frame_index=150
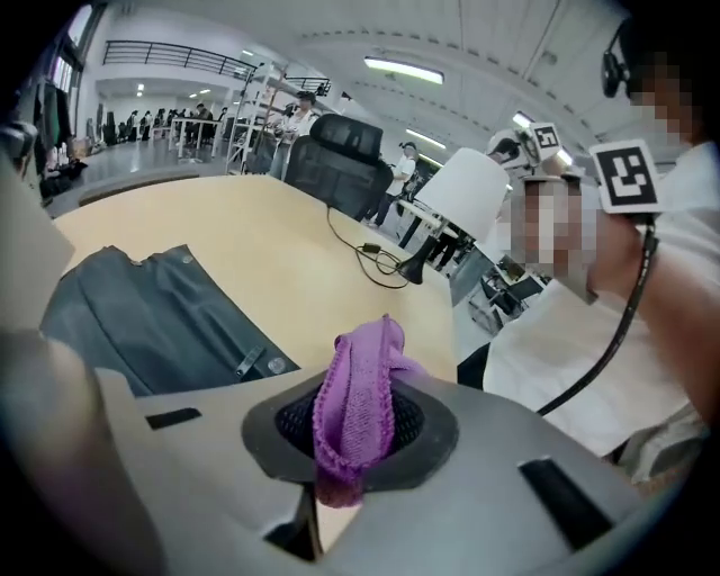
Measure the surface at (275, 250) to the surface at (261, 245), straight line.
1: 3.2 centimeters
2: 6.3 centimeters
1
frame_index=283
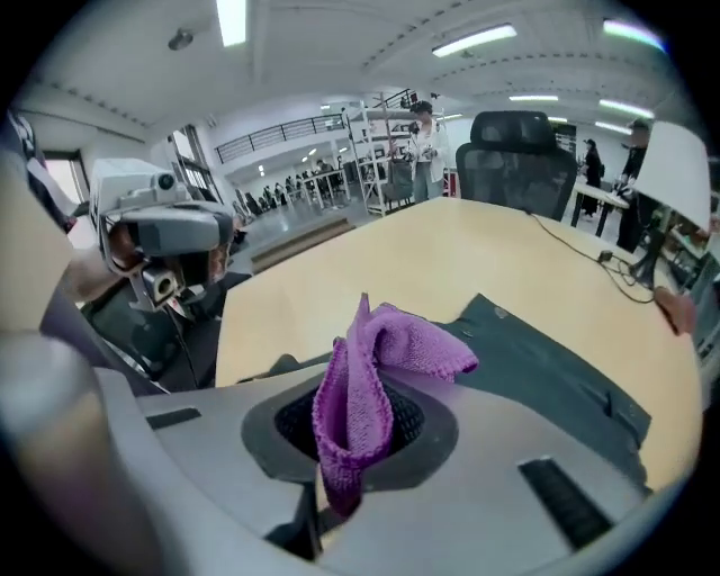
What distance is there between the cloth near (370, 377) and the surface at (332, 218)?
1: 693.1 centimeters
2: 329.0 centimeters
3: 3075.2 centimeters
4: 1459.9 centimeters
2
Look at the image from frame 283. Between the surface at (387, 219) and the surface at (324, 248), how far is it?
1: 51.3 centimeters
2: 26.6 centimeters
2
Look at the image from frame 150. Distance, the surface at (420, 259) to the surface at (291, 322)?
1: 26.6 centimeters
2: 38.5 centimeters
2
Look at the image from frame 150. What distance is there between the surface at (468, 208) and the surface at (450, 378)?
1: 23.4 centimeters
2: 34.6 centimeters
2
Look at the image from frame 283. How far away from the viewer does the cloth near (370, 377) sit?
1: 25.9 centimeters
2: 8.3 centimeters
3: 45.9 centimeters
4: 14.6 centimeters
2
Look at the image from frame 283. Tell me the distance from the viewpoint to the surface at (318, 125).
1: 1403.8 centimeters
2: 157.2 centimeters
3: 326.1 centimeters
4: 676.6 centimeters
3
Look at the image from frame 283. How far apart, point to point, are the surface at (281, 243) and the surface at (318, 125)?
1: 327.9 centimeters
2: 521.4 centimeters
1
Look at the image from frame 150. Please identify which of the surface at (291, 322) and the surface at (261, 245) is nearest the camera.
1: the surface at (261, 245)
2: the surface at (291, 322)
2
